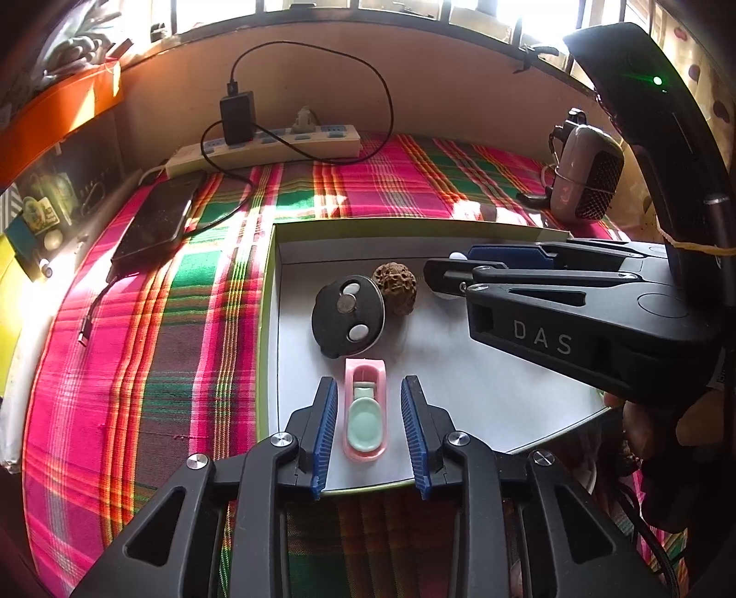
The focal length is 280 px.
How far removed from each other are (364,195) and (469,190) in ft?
0.423

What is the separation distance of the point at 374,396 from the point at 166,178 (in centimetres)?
37.5

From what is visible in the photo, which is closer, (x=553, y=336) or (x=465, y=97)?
(x=553, y=336)

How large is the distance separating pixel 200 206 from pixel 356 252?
18.1 centimetres

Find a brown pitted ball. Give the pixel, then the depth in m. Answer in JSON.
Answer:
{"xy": [394, 288], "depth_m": 0.148}

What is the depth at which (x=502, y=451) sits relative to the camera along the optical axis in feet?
0.402

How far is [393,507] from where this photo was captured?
0.348 feet

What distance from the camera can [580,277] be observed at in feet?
0.244

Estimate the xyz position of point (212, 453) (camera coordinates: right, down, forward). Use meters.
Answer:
(-0.077, 0.070, 0.112)

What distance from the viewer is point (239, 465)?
2.77 inches

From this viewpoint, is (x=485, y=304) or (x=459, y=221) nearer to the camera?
(x=485, y=304)

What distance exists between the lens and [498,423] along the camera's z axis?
0.132 metres

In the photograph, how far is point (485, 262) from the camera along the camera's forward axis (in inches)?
4.73

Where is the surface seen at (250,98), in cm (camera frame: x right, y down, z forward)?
(-14.3, -25.9, 24.8)

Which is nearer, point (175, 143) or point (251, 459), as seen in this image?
point (251, 459)

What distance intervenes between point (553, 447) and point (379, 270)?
0.146 m

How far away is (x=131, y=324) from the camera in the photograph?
148 millimetres

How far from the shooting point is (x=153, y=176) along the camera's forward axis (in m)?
0.280
